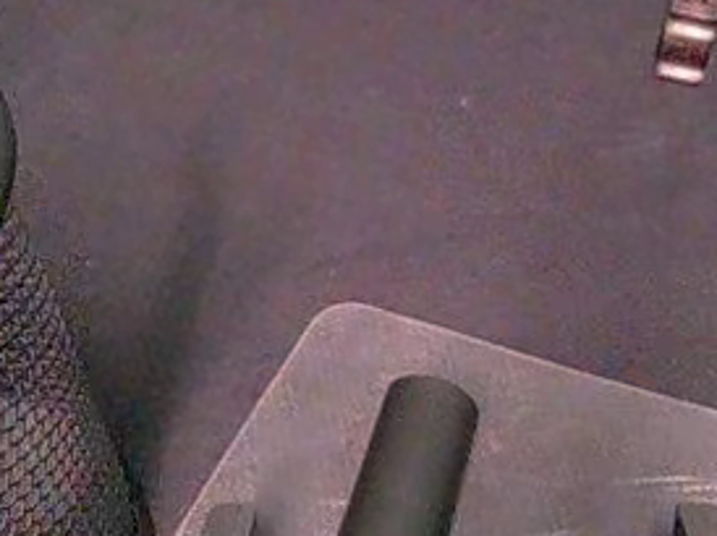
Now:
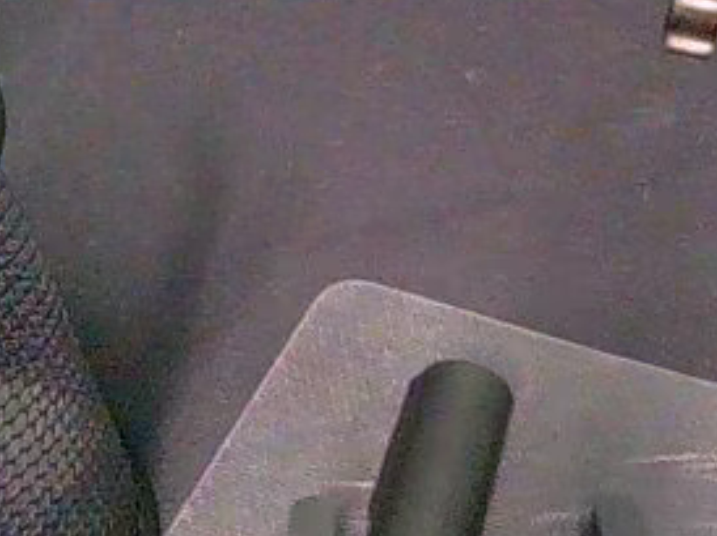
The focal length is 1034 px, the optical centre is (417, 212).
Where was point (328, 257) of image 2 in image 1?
[323, 279]
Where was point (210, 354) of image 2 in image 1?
[207, 375]
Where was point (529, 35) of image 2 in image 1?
[523, 61]
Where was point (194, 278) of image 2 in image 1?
[191, 299]
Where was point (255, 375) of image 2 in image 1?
[251, 396]
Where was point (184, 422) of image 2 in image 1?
[180, 442]
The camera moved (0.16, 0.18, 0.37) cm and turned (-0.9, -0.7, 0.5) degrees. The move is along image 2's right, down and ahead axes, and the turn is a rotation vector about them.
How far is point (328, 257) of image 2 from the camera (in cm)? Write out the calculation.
Same point in image 1: (323, 279)
Lens distortion: small
Without the rotation = (323, 279) rotated by (0.9, 0.7, -0.5) degrees = (336, 263)
Shift in x = 336 - 328 = 8 px, too small to triangulate
Estimated depth ≈ 23.9 cm
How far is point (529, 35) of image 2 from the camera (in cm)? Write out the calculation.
Same point in image 1: (523, 61)
Lens distortion: small
Without the rotation = (523, 61) rotated by (0.9, 0.7, -0.5) degrees = (535, 43)
Shift in y = 43 - 35 = 8 px, too small to triangulate
Estimated depth ≈ 30.0 cm
